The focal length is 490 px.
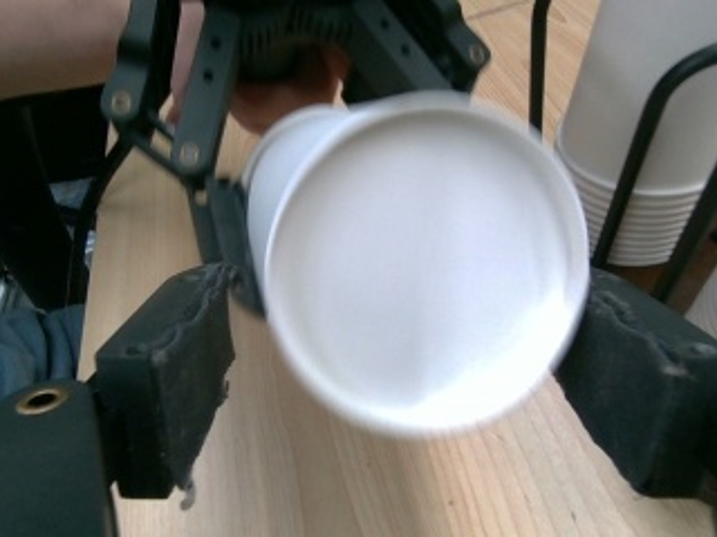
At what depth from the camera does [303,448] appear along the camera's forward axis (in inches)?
8.91

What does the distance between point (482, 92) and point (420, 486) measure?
283 mm

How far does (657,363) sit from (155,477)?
0.074m

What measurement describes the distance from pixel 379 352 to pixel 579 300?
38 millimetres

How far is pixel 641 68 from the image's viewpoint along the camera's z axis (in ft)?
0.569

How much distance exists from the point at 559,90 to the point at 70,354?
377 millimetres

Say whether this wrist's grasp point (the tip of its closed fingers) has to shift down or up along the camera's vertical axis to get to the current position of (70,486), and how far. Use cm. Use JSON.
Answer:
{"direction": "down", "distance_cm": 1.7}

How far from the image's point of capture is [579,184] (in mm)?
220

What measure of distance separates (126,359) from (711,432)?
0.080 metres

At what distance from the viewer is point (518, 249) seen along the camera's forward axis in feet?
0.285

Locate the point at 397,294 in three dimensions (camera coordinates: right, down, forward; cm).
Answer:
(0.8, 0.5, 9.6)

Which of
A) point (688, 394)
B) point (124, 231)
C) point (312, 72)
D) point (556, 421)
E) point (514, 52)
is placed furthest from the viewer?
point (514, 52)

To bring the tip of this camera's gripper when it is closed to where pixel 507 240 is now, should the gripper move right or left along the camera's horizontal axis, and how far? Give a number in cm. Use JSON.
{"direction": "right", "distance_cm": 2.2}

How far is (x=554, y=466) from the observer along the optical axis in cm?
20.2

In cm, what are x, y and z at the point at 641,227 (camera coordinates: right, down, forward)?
(12.5, -1.8, 21.7)

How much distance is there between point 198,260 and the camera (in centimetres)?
31.5

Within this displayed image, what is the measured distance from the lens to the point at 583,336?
0.277 ft

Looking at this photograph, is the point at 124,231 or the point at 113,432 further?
the point at 124,231

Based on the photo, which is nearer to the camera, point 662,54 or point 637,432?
point 637,432

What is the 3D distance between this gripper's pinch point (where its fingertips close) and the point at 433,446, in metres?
0.129

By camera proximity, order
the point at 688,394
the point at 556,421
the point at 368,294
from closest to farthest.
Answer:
1. the point at 688,394
2. the point at 368,294
3. the point at 556,421

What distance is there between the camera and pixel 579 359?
0.086m

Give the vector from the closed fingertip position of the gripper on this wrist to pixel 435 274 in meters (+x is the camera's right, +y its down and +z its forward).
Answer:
(0.009, -0.005, -0.016)

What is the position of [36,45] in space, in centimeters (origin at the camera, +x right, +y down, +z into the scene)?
(-17.2, -11.9, 25.5)

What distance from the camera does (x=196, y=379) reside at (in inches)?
3.18

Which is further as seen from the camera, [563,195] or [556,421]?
[556,421]
